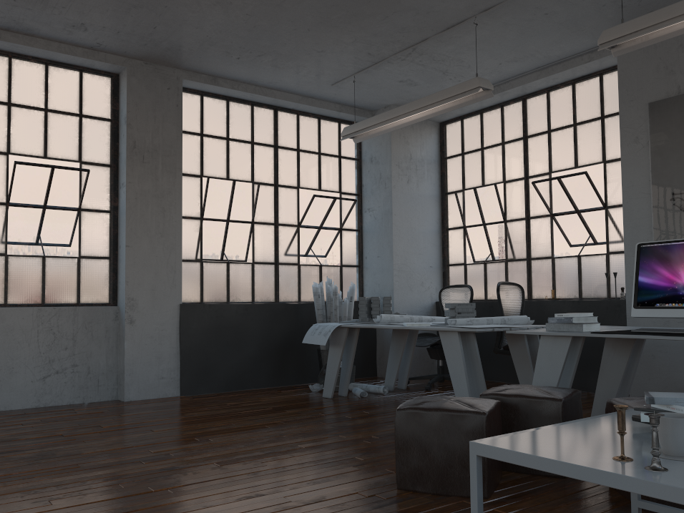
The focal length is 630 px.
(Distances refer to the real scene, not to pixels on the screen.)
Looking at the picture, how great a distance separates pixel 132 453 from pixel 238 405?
1.83 meters

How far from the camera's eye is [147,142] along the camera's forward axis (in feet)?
20.2

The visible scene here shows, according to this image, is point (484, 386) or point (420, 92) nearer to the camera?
point (484, 386)

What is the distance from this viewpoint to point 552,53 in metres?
6.14

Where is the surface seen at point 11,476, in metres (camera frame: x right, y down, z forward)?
(-1.74, 1.16, 3.29)

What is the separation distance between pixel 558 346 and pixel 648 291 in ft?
2.09

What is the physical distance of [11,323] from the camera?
5.48m

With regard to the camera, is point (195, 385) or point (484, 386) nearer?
point (484, 386)

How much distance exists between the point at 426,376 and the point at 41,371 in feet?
12.4

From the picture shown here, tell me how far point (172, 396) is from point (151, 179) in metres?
2.12

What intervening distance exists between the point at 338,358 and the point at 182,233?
78.7 inches

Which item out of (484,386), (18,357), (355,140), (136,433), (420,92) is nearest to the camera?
(136,433)

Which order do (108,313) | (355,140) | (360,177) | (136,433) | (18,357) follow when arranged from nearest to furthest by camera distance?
(136,433)
(18,357)
(108,313)
(355,140)
(360,177)

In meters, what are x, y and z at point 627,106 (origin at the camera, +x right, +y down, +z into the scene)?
(2.59, -1.35, 5.81)

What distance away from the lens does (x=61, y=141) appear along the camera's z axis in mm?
5912

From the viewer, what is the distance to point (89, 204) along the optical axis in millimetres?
6021

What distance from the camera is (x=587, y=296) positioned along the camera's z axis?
21.0 feet

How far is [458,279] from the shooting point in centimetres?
779

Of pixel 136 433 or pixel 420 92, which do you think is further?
pixel 420 92

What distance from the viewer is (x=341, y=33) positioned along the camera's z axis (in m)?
5.61

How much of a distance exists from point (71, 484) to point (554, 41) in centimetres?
529

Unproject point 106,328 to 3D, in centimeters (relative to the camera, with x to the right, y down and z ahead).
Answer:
(-223, 68, 596)

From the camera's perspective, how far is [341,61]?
6.27m
